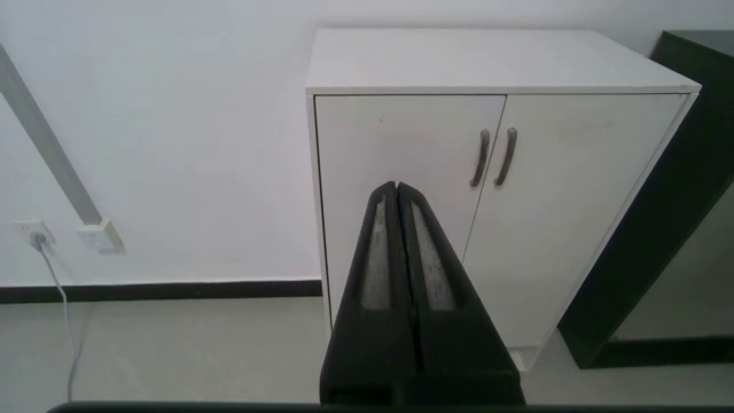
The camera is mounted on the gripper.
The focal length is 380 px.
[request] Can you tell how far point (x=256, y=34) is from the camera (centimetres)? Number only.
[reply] 58.7
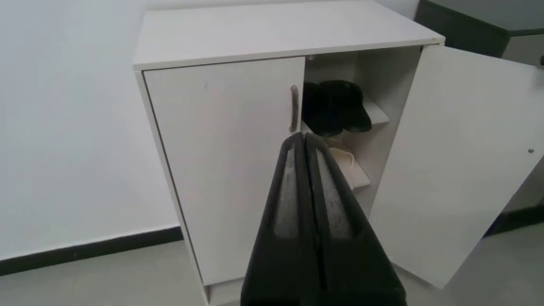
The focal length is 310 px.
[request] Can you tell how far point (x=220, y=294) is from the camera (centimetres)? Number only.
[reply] 82.1
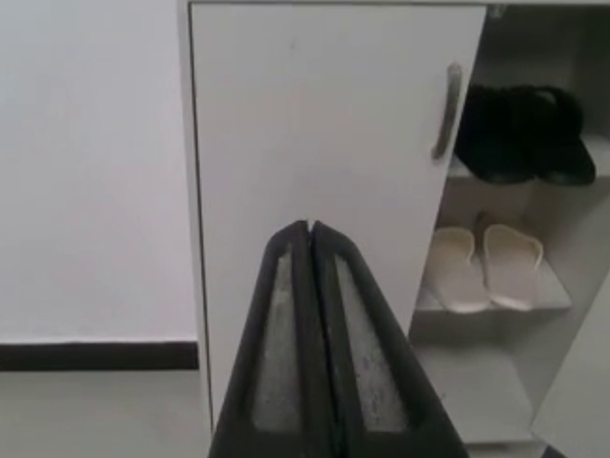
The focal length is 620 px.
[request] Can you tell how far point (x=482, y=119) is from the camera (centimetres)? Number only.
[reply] 66.2
